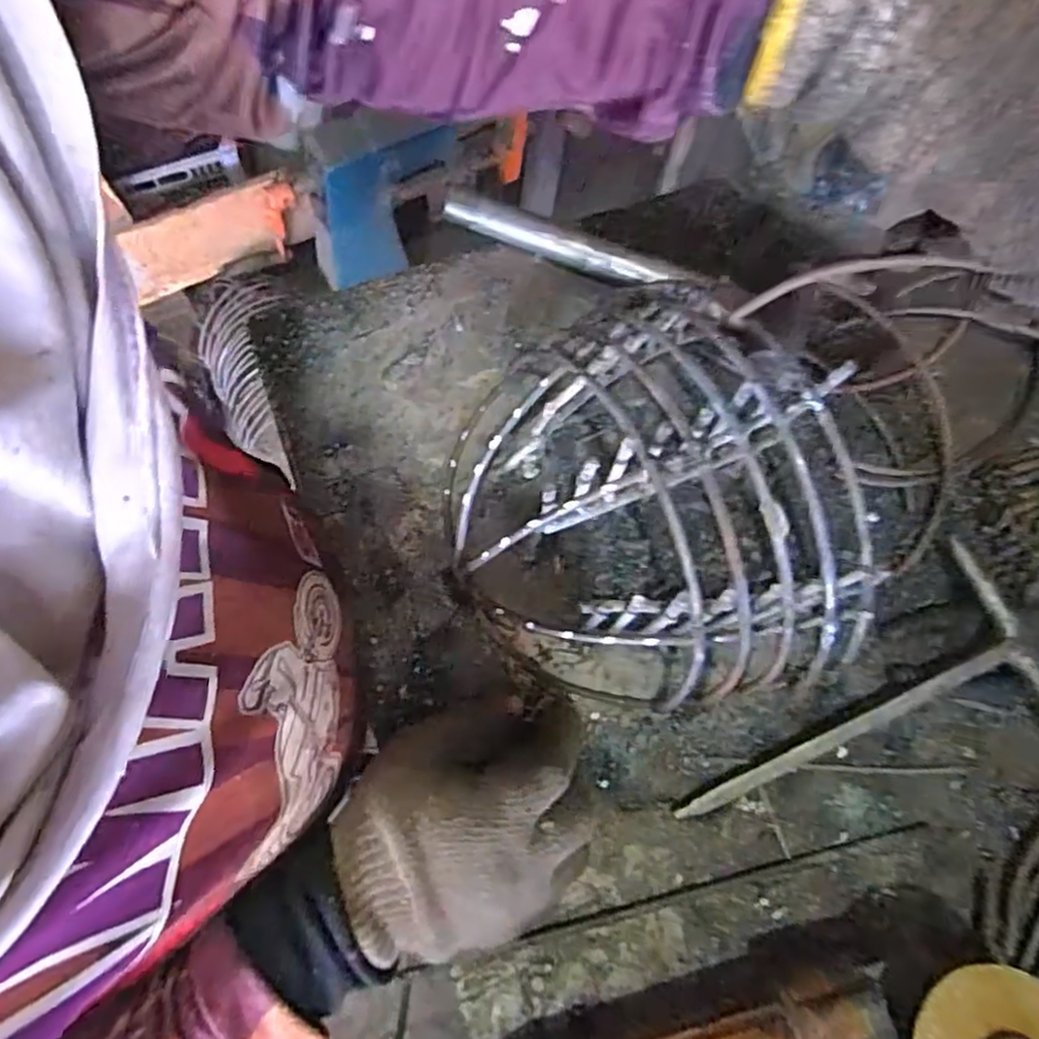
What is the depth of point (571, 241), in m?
0.441
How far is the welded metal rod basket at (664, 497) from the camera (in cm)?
36.9
